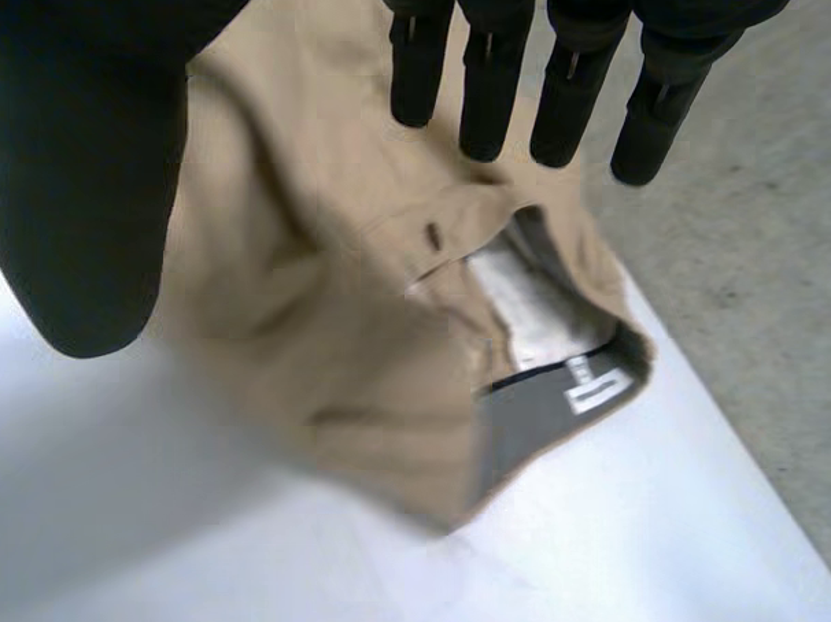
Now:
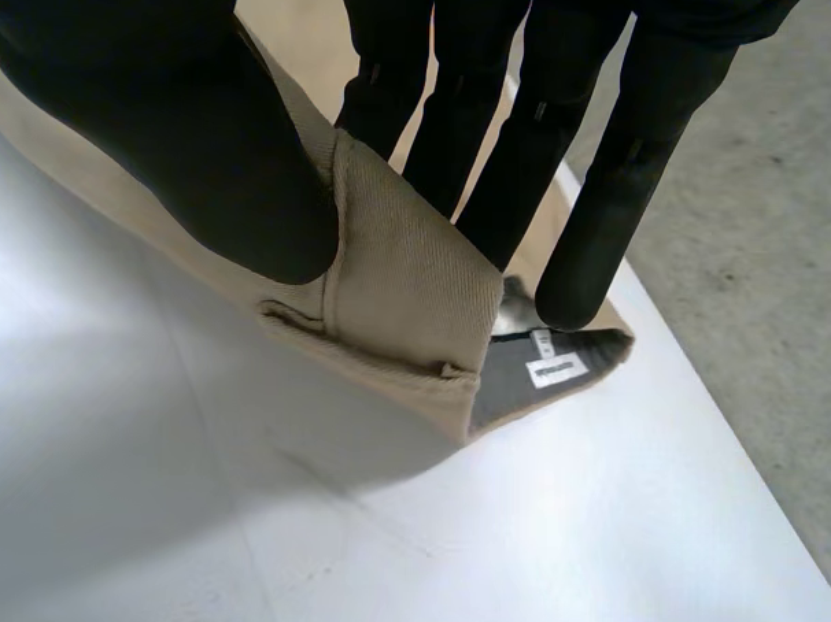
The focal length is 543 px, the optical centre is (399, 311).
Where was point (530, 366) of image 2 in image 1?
[569, 393]
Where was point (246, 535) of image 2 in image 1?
[377, 577]
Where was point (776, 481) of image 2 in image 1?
[781, 483]
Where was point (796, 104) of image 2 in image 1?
[788, 135]
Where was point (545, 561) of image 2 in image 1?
[608, 578]
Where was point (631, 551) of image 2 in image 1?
[673, 562]
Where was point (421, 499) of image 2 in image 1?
[506, 531]
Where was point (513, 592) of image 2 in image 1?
[587, 609]
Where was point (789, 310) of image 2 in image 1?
[788, 324]
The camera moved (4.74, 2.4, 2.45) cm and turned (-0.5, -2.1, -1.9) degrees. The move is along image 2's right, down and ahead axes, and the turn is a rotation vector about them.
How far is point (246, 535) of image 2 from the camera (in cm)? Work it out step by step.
Match in image 1: (377, 577)
Lens distortion: small
With the camera's turn undone = (377, 577) rotated by (0.5, 2.1, 1.9) degrees = (388, 570)
Disparity in x = 388 - 246 = 142 px
Pixels from centre = 388 - 399 = -11 px
Depth = (focal length * move right - pixels from centre * move ahead) / disparity = (543 * 4.74 - (-11) * 2.45) / 142 = (2573.82 - (-26.95)) / 142 = 2600.77 / 142 = 18.3 cm
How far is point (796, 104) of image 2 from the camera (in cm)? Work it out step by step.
Match in image 1: (788, 135)
Lens distortion: small
With the camera's turn undone = (788, 135) rotated by (0.5, 2.1, 1.9) degrees = (826, 138)
Disparity in y = 138 - 104 = 34 px
Pixels from centre = 138 - 311 = -173 px
Depth = (focal length * move down - pixels from centre * move ahead) / disparity = (543 * 2.4 - (-173) * 2.45) / 34 = (1303.2 - (-423.85)) / 34 = 1727.05 / 34 = 50.8 cm
